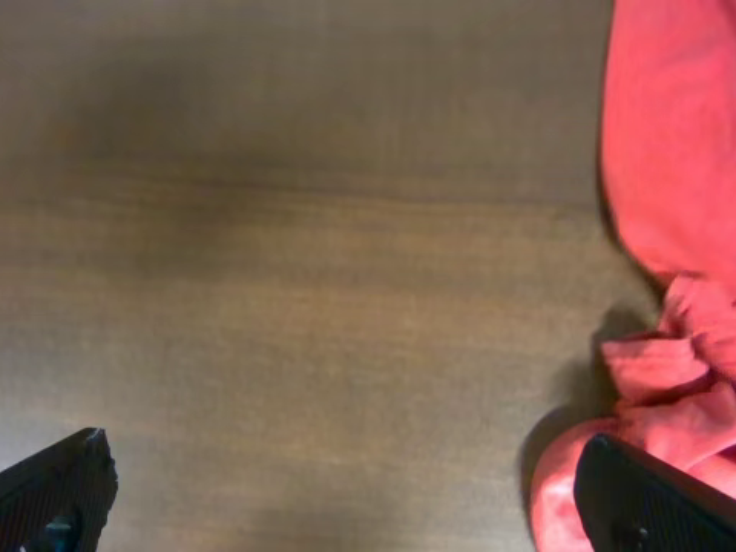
Q: in the end effector's frame, how should the end effector translate to align with the cloth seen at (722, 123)? Give it in millimeters. Number only. Positive means left and down. Answer: [-269, -23]
How far does the TCP still need to travel forward to reach the level of the cloth? Give it in millimeters. Number only. Answer: 297
